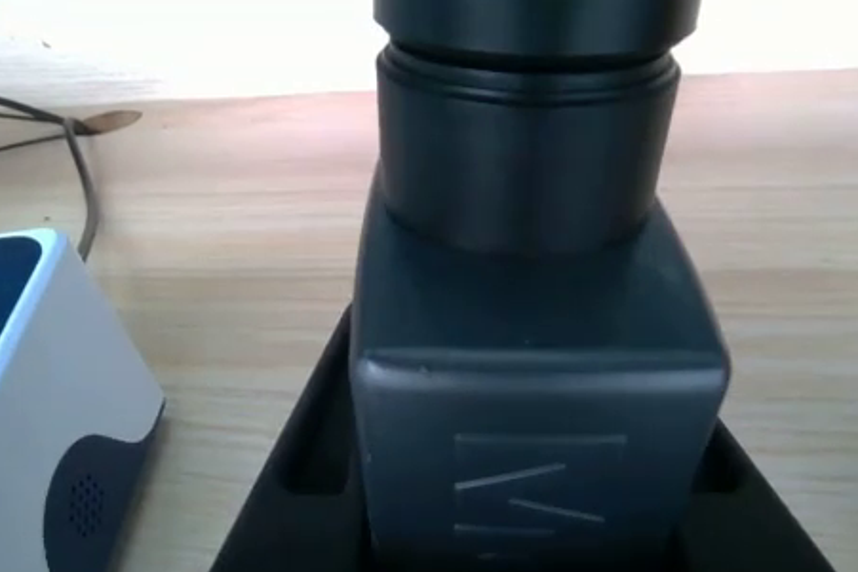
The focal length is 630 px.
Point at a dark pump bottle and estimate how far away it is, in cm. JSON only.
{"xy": [543, 362], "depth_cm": 5.7}
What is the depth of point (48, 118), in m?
0.452
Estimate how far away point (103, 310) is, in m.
0.172
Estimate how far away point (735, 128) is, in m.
0.315
